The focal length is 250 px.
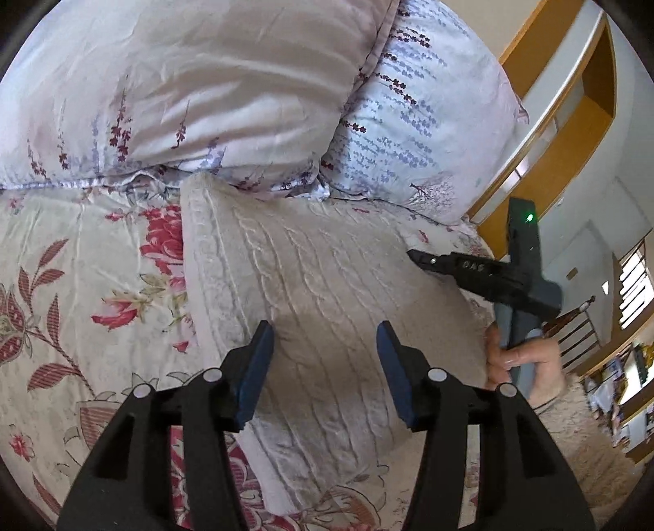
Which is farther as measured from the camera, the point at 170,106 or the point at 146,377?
the point at 170,106

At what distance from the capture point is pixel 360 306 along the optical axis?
156 mm

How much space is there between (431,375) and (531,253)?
187 millimetres

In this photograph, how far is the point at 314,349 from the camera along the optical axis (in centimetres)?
12.0

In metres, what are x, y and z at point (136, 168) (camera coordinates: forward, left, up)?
(0.175, 0.181, 0.093)

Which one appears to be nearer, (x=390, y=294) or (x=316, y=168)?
(x=390, y=294)

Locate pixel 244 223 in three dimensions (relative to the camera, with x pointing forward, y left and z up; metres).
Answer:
(0.156, 0.053, 0.028)

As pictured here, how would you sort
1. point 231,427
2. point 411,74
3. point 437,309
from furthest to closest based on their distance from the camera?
point 411,74, point 437,309, point 231,427

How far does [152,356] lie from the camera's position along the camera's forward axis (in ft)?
0.389

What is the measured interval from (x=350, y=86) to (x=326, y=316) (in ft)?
0.908

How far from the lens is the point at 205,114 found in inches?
6.64

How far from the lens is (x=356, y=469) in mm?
102

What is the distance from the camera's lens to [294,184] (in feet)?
0.925

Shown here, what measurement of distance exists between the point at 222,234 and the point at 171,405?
0.105 metres

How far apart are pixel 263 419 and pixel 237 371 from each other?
0.104 ft

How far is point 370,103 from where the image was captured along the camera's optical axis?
0.925 feet

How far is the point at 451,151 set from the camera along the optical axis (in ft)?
1.143

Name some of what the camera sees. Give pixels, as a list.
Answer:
- floral bedspread [82, 253]
